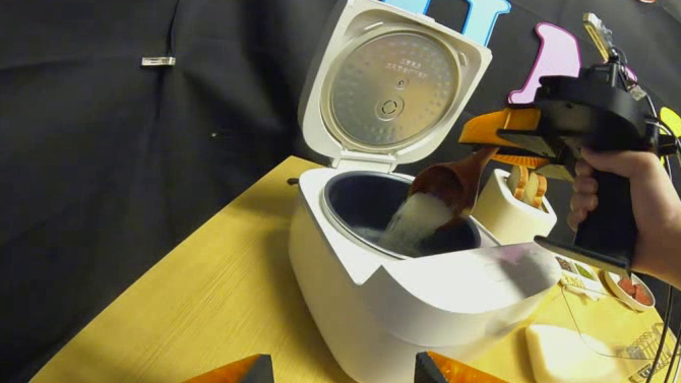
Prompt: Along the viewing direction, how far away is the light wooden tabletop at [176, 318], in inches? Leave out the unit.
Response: 12.2

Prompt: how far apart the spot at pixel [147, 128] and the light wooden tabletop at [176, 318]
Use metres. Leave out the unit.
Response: 0.651

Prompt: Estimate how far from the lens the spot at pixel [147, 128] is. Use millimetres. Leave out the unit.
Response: 745

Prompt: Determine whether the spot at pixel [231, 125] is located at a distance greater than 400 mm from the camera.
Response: yes

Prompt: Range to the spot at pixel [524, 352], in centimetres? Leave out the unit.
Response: 38.5

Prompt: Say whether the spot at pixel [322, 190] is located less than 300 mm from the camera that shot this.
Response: no

